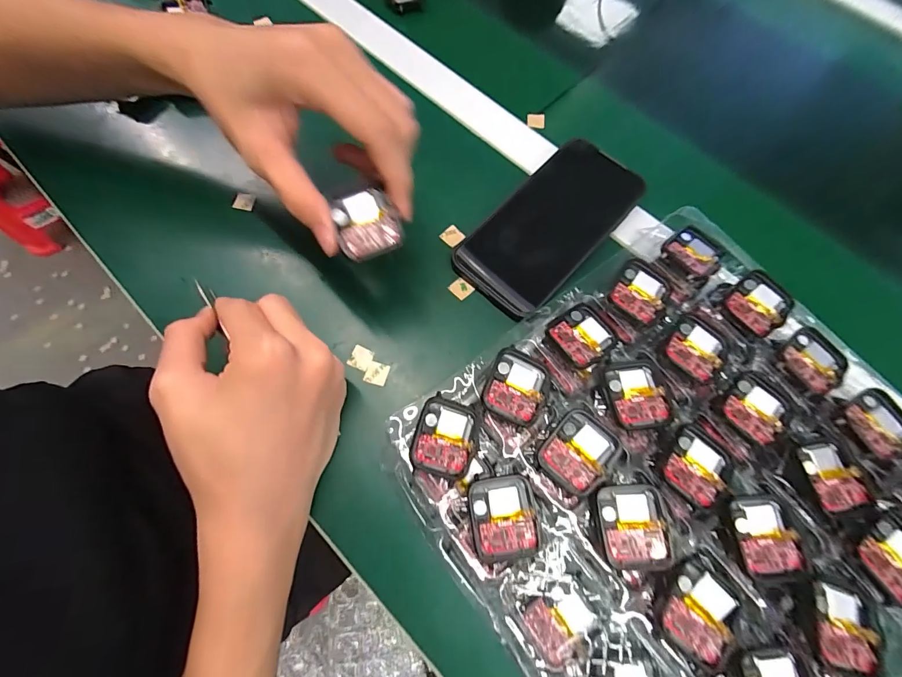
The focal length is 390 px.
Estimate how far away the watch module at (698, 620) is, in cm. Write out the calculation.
Opposite edges: (713, 568), (677, 647)
Actual size ≈ 4.5 cm
Apparent size = √((713 − 677)² + (647 − 568)²) = 87 px
Distance = focal length × actual size ÷ apparent size = 390 × 4.5 ÷ 87 = 20.2 cm
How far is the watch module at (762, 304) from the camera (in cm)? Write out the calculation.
Opposite edges: (735, 285), (781, 325)
Actual size ≈ 4.2 cm
Apparent size = √((781 − 735)² + (325 − 285)²) = 61 px
Distance = focal length × actual size ÷ apparent size = 390 × 4.2 ÷ 61 = 26.9 cm
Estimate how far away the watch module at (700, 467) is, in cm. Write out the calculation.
Opposite edges: (670, 448), (724, 491)
Actual size ≈ 4.1 cm
Apparent size = √((724 − 670)² + (491 − 448)²) = 69 px
Distance = focal length × actual size ÷ apparent size = 390 × 4.1 ÷ 69 = 23.2 cm
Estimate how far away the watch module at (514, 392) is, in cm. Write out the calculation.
Opposite edges: (530, 359), (502, 419)
Actual size ≈ 4.1 cm
Apparent size = √((530 − 502)² + (419 − 359)²) = 66 px
Distance = focal length × actual size ÷ apparent size = 390 × 4.1 ÷ 66 = 24.2 cm
